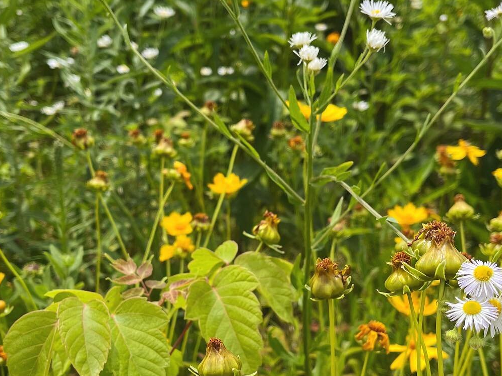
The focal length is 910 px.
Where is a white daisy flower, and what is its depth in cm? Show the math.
Position in the image: (471, 314)
Edge pixels: (446, 311), (495, 317)
Size in the image = √((495 − 446)² + (317 − 311)²) = 49 px
True size ≈ 1.6 cm
Distance from the camera = focal length × true size ÷ size in the image = 910 × 1.6 ÷ 49 = 29.7 cm
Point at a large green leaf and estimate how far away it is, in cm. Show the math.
Position in the image: (229, 312)
Edge pixels: (213, 277), (256, 368)
Size in the image = √((256 − 213)² + (368 − 277)²) = 101 px
True size ≈ 4.0 cm
Distance from the camera = focal length × true size ÷ size in the image = 910 × 4.0 ÷ 101 = 36.0 cm
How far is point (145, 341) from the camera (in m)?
0.344
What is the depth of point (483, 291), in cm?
28.9
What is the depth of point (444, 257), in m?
0.285
